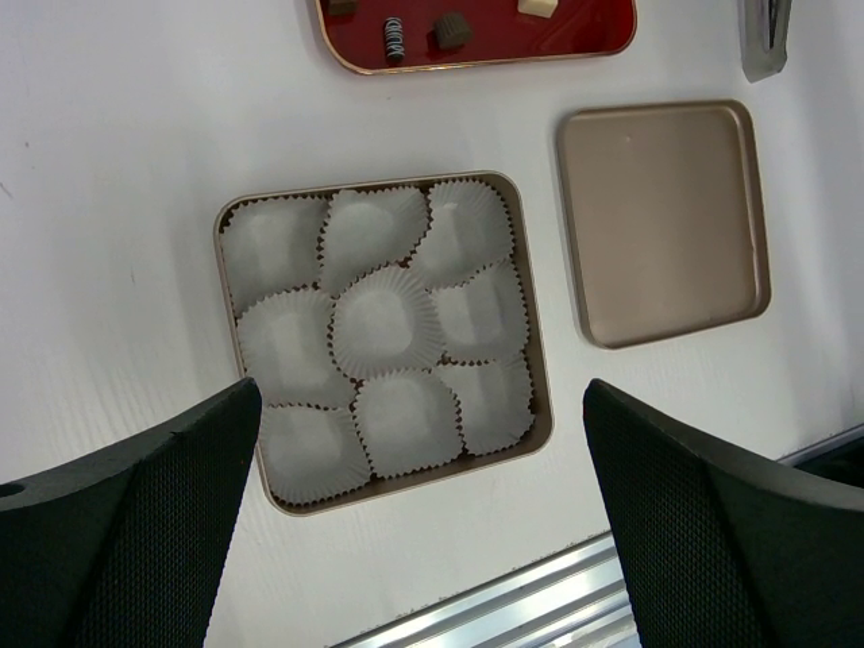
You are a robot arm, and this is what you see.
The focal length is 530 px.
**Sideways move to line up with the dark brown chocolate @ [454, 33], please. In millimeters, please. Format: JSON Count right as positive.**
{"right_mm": 20}

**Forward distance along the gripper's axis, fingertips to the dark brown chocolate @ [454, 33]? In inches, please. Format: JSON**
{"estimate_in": 11.7}

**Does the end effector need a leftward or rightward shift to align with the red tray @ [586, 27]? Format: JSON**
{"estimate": "right"}

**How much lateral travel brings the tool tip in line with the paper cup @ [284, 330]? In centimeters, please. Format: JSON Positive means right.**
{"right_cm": -8.8}

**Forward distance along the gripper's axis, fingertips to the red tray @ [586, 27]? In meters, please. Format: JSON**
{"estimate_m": 0.348}

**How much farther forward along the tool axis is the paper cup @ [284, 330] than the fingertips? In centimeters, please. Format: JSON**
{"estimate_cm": 12.7}

